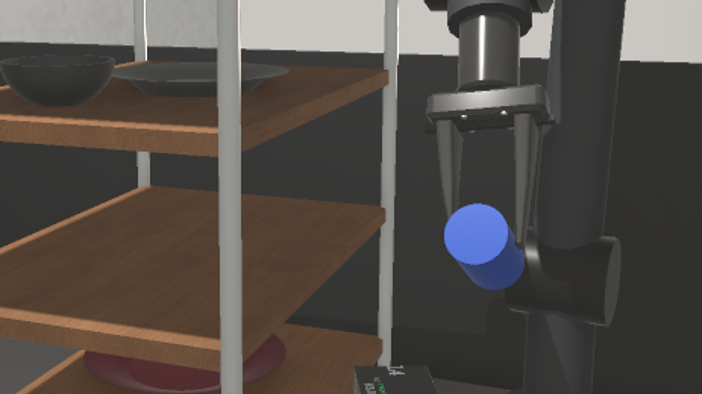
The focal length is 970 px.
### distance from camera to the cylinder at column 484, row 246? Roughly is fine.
0.78 meters.

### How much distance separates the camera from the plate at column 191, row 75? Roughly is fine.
0.84 meters.

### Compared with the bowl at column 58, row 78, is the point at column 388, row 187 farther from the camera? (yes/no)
Yes.

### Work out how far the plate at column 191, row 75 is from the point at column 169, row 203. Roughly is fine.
0.20 meters.

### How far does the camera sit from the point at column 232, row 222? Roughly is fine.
0.59 meters.

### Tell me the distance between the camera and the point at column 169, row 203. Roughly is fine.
0.99 meters.

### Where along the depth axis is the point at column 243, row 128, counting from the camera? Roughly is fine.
0.61 meters.

